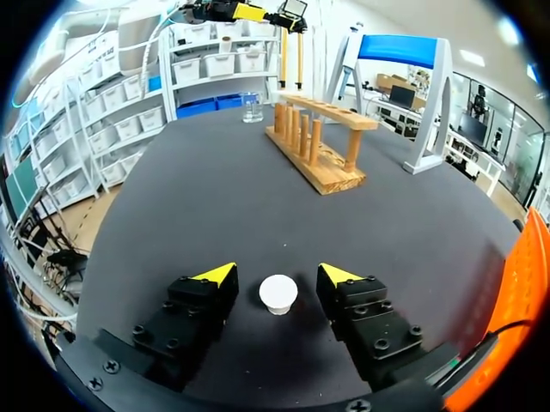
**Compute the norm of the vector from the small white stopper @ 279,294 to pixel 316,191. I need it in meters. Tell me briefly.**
The estimated distance from pixel 316,191 to the small white stopper @ 279,294 is 0.14 m.

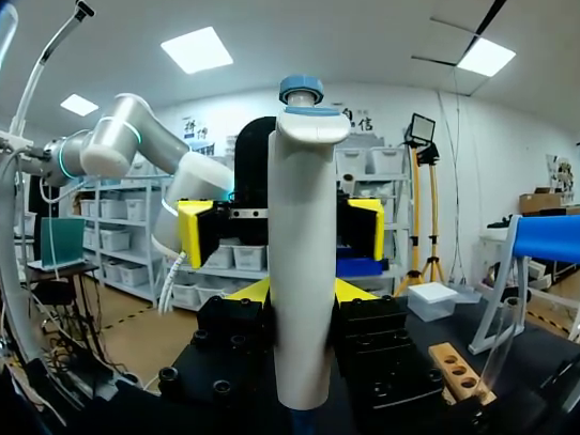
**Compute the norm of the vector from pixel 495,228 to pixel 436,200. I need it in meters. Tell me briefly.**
The estimated distance from pixel 436,200 to pixel 495,228 is 0.85 m.

